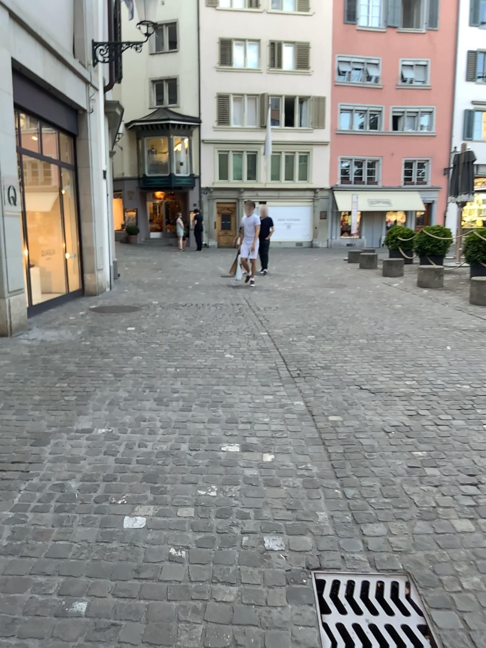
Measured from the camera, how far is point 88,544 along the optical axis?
87.0 inches

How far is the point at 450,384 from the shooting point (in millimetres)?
4332

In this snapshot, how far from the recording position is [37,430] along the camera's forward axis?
3.37 m

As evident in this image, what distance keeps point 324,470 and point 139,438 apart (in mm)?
1130

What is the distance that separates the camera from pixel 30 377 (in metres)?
4.42

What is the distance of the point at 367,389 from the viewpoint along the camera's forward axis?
168 inches

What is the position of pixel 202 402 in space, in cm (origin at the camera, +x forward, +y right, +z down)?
(396, -29, 63)

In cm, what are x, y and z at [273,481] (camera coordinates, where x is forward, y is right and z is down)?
(281, 16, 85)

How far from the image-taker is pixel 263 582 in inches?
80.2

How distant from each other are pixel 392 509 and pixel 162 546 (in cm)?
108

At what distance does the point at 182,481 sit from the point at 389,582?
113cm

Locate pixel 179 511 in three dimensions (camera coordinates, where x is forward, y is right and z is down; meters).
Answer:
(2.48, -0.28, 0.89)

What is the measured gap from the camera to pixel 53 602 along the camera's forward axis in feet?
6.18

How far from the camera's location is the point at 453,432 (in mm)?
3379

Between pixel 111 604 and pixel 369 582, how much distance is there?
965 mm

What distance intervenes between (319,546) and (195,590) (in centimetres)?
57

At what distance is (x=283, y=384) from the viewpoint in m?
4.39
